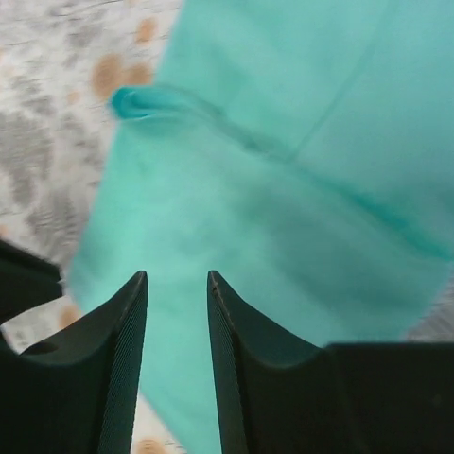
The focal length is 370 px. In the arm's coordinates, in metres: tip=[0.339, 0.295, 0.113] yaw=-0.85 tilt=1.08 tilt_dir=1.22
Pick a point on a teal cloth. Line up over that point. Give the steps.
Teal cloth: at (298, 156)
Going straight down, the gripper lands at: (286, 265)
Offset right in the picture ≈ 0.009 m
Offset up in the picture ≈ 0.064 m
Picture right, in the arm's axes = (cos(yaw), sin(yaw)) = (cos(-0.85), sin(-0.85)) = (0.660, -0.751)
Picture up, in the arm's axes = (-sin(yaw), cos(yaw)) = (0.751, 0.660)
Move = offset right × picture right + offset up × picture up = 0.009 × (0.660, -0.751) + 0.064 × (0.751, 0.660) = (0.054, 0.035) m
Goal = tip + move = (0.339, 0.295) + (0.054, 0.035) = (0.393, 0.330) m
Length of the move = √(0.054² + 0.035²) = 0.064 m
Lined up before the move (within 0.02 m)? 0.064 ≥ 0.02, so no
